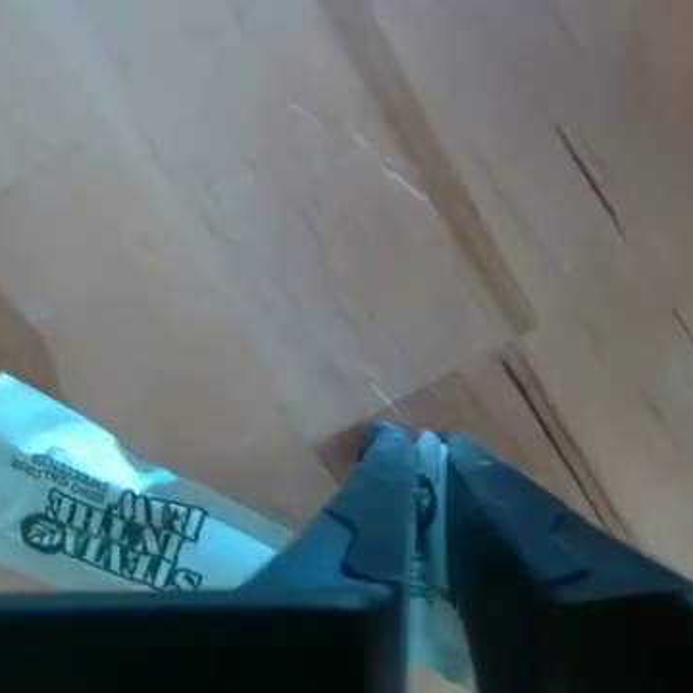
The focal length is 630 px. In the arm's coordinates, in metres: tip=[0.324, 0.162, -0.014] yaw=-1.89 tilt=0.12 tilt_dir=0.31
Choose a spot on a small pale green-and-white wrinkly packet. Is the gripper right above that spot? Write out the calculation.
Small pale green-and-white wrinkly packet: pixel (95, 505)
Going straight down, the gripper lands at: (434, 455)
Error right in the image: about -0.058 m
Error up in the image: about -0.007 m
Image right, in the arm's axes = (cos(yaw), sin(yaw)) = (cos(-1.89), sin(-1.89)) = (-0.314, -0.949)
Image up, in the arm's axes = (-sin(yaw), cos(yaw)) = (0.949, -0.314)
Move = error right * image right + error up * image up = -0.058 * (-0.314, -0.949) + (-0.007) * (0.949, -0.314) = (0.012, 0.057) m
Target = tip + move = (0.324, 0.162) + (0.012, 0.057) = (0.336, 0.219) m
Length of the move = sqrt(0.012^2 + 0.057^2) = 0.058 m
Lined up (within 0.02 m)? 0.058 >= 0.02, so no
